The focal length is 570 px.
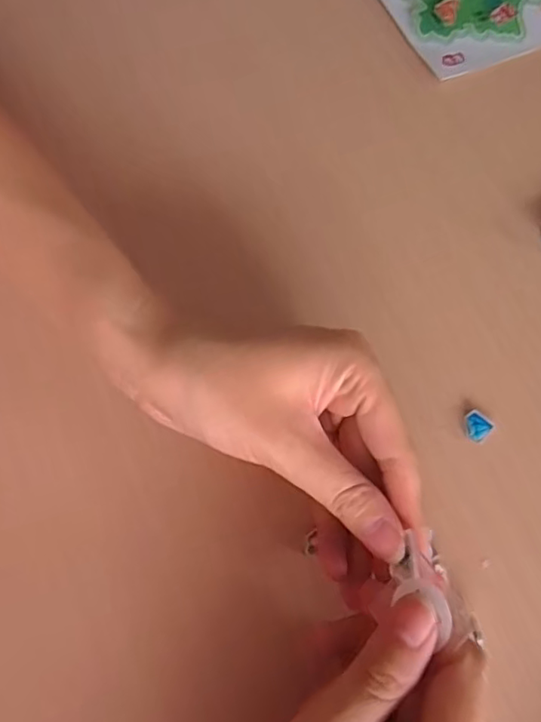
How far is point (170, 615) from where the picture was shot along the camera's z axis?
0.254 meters

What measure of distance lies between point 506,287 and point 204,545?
18.8 cm

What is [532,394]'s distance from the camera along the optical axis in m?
0.264

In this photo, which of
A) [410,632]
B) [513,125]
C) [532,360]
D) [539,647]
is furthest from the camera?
[513,125]

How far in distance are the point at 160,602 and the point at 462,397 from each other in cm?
16.1

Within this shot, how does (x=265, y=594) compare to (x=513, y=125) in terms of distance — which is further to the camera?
(x=513, y=125)

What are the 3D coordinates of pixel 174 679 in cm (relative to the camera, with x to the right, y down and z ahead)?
(-3.8, 12.8, 24.4)

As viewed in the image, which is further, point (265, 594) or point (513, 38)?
point (513, 38)

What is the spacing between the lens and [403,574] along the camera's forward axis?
0.203 m

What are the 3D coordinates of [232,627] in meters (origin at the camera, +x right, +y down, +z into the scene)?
(-0.015, 0.109, 0.246)

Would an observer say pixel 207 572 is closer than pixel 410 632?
No

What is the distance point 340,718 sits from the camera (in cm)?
17.7

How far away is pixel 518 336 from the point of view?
10.67 inches

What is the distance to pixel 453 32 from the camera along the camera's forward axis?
317 millimetres

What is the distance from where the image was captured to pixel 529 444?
0.845 feet

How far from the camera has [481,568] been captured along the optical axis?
0.242 meters

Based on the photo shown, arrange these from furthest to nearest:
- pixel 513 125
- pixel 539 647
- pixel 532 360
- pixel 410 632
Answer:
1. pixel 513 125
2. pixel 532 360
3. pixel 539 647
4. pixel 410 632

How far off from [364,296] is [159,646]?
17.3cm

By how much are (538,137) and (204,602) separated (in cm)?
28.8

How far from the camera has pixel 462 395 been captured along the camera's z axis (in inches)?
10.35

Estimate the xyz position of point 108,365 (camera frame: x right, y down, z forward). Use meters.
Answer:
(-0.060, 0.001, 0.222)

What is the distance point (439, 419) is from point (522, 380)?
1.83 inches

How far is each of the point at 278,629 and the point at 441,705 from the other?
80 mm
